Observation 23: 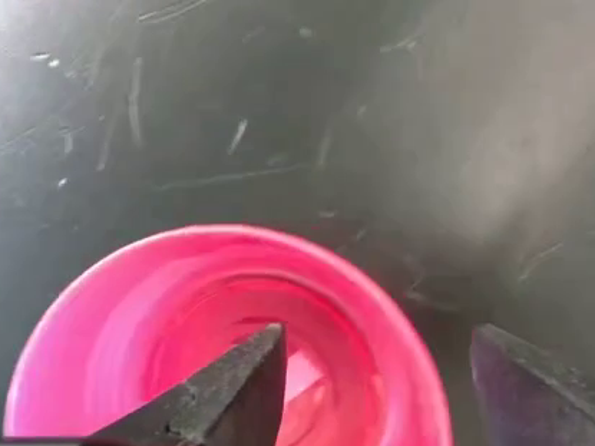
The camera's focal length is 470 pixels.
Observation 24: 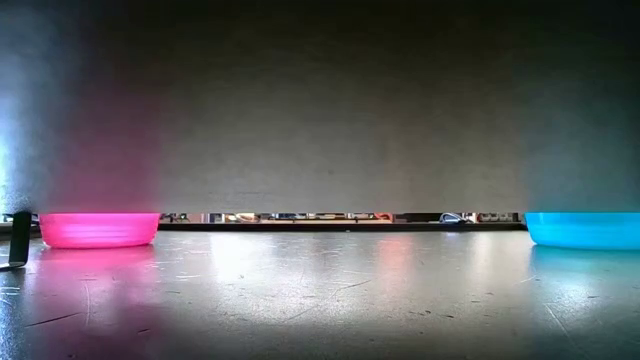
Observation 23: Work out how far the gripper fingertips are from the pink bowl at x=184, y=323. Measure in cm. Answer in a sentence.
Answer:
The straight-line distance between the gripper tips and the pink bowl at x=184, y=323 is 8.3 centimetres.
